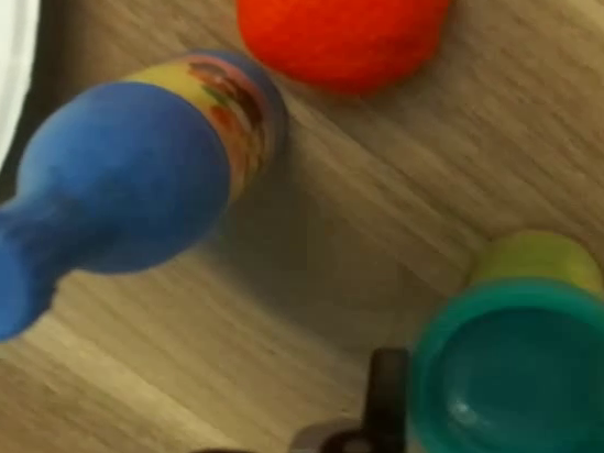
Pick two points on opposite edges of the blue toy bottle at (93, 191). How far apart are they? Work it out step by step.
Actual size ~ 2.9 cm
Opposite edges: (46, 120), (144, 267)
Apparent size = sqrt((144 - 46)**2 + (267 - 120)**2) = 177 px
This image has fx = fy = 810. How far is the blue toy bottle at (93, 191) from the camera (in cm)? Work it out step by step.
Distance from the camera = focal length * actual size / apparent size = 810 * 2.9 / 177 = 13.3 cm
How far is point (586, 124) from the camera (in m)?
0.20
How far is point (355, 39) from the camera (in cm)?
15.3
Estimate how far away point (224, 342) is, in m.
0.23
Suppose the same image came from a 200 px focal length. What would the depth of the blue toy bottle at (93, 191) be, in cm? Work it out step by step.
Distance from the camera = focal length * actual size / apparent size = 200 * 2.9 / 177 = 3.3 cm
